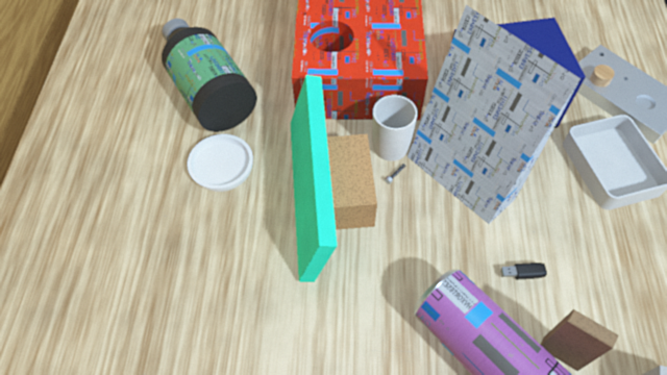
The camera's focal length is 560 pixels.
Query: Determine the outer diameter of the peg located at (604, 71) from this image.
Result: about 20 mm
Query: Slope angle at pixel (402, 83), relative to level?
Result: about 88 degrees
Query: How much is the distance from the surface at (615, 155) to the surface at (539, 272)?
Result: about 163 mm
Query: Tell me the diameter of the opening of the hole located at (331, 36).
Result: about 45 mm
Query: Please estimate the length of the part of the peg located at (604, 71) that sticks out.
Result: about 12 mm
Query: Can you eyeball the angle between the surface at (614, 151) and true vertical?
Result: about 90 degrees
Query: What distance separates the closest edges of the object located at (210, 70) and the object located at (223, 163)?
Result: about 6 mm
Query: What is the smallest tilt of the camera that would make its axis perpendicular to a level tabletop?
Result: about 31 degrees
